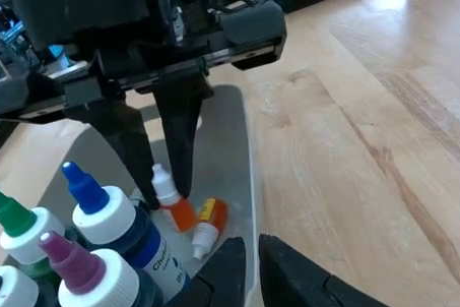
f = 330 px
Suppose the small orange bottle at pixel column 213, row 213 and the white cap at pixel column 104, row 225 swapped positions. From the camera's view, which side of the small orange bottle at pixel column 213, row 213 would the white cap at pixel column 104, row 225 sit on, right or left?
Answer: Right
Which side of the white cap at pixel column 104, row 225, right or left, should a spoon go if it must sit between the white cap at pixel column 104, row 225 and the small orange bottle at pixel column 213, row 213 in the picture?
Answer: Right
